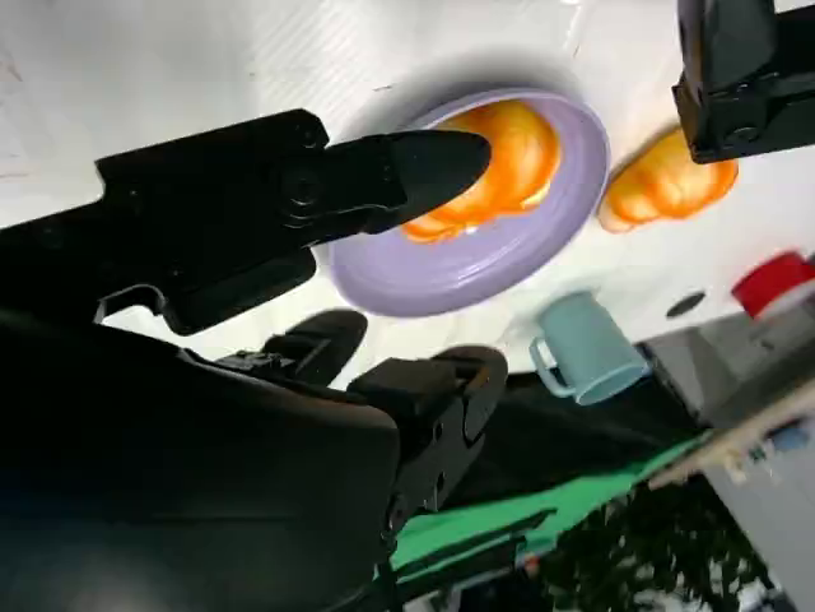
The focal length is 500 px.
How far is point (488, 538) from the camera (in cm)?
104.3
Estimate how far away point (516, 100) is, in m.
0.262
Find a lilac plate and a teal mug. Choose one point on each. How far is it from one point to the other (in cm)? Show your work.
Lilac plate: pixel (389, 274), depth ≈ 36.3 cm
Teal mug: pixel (599, 362), depth ≈ 47.6 cm
Gap in the image plane ≈ 21.1 cm
Depth gap = 47.6 - 36.3 = 11.3 cm
Distance = √(gap in the image plane² + depth gap²) = √(21.1² + 11.3²) = 23.9 cm
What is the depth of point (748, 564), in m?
2.970
